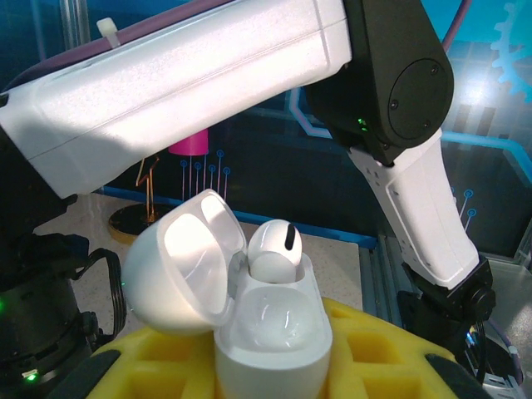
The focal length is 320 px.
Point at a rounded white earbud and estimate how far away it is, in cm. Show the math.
Pixel: (274, 248)
Opposite edges: (248, 251), (301, 251)
Apparent size = 301 − 248 = 53 px
Physical size ≈ 1.4 cm
Depth = focal length × physical size ÷ apparent size = 320 × 1.4 ÷ 53 = 8.5 cm
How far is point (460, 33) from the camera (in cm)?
56.5
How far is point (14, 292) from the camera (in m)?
0.17
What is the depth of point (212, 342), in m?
0.07
